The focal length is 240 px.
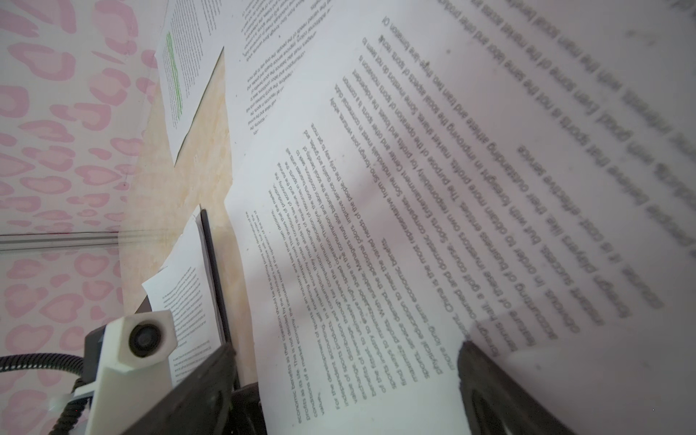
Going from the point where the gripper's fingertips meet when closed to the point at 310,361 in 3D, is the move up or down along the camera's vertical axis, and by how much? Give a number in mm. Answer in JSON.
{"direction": "down", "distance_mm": 35}

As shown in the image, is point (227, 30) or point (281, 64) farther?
point (227, 30)

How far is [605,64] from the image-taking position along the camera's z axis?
2.76 inches

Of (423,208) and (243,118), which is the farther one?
(243,118)

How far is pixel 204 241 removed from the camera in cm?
26.6

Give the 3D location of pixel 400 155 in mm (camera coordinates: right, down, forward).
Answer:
(25, -27, 113)

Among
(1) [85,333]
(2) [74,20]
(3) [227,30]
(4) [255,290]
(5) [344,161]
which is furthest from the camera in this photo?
(1) [85,333]

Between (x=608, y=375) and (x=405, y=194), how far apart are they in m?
0.083

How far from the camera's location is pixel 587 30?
72 millimetres

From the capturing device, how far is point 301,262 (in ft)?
0.528

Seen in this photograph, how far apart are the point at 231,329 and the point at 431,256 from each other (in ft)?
0.677

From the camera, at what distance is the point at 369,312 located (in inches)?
4.94

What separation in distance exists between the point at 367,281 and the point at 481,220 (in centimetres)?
6.1

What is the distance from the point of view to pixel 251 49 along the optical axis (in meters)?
0.200

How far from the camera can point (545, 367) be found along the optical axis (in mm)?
79

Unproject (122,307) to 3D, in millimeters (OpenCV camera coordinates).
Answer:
(-665, 249, 723)

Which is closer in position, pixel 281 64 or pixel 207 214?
pixel 281 64

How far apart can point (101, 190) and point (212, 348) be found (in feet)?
2.009

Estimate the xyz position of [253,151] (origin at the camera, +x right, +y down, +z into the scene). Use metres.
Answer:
(-0.076, -0.052, 0.201)

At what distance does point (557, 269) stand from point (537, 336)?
0.072 feet

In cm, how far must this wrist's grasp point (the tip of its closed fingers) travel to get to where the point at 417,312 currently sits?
3.7

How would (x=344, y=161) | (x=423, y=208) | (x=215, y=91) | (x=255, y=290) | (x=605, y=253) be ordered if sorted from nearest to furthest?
(x=605, y=253), (x=423, y=208), (x=344, y=161), (x=255, y=290), (x=215, y=91)

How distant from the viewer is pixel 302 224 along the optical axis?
0.527ft

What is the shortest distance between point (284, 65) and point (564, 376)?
8.18 inches

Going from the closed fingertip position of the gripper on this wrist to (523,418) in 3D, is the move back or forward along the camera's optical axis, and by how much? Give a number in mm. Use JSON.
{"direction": "back", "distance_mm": 34}

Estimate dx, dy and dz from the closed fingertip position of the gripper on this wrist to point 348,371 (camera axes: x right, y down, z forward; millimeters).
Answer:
(2, 29, 40)

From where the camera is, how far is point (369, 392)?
0.125m
